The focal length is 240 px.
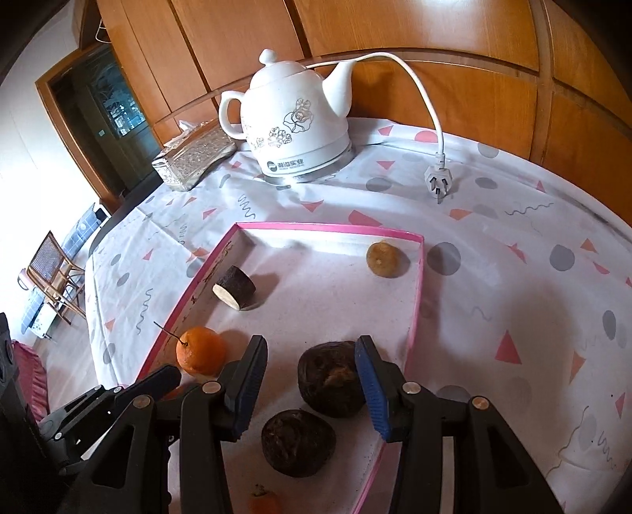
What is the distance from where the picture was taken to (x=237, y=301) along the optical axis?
0.186 metres

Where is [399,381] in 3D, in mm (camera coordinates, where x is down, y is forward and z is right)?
(39, 81, 33)

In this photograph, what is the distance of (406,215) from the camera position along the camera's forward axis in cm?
20.7

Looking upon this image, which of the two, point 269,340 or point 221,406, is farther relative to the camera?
point 269,340

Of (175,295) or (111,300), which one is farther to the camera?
(111,300)

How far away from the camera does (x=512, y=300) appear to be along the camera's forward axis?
0.469 feet

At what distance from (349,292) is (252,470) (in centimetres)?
15.0

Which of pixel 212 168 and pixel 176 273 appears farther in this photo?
pixel 212 168

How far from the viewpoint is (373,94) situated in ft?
0.987

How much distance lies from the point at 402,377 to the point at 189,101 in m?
0.916

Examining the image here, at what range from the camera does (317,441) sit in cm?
10.9

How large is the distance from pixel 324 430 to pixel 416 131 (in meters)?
0.360

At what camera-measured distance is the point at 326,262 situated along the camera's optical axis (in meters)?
0.211

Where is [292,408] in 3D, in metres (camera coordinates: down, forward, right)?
(0.087, 0.144, -0.012)

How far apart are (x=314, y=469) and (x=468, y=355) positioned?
0.122 meters

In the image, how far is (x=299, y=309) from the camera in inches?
7.50

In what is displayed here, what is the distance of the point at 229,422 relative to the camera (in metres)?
0.064
